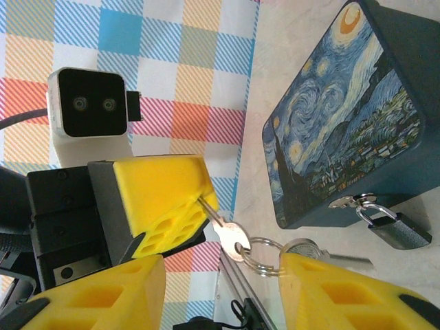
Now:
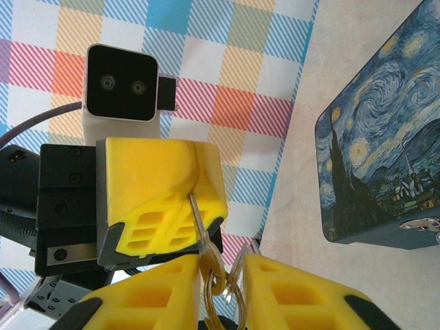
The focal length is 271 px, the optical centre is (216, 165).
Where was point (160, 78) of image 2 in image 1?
moved
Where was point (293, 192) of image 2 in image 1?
[253, 193]
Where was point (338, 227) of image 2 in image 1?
[287, 215]
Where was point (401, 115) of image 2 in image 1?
[320, 120]
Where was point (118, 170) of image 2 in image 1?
moved
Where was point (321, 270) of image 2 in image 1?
hidden
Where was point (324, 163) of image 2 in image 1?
[272, 164]
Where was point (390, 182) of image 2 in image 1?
[318, 173]
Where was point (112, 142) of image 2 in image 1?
moved
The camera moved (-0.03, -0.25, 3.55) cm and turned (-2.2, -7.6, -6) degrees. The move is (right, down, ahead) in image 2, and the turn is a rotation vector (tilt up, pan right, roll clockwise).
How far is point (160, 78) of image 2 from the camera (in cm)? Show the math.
Match in image 1: it moved, so can't triangulate
Estimated depth ≈ 17.7 cm
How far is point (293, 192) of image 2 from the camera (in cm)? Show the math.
Match in image 1: (253, 193)
Lens distortion: small
With the camera's turn undone = (253, 193) rotated by (2.2, 7.6, 6) degrees = (288, 189)
Parallax in x = 288 - 293 = -5 px, too small to triangulate
Estimated depth ≈ 49.2 cm
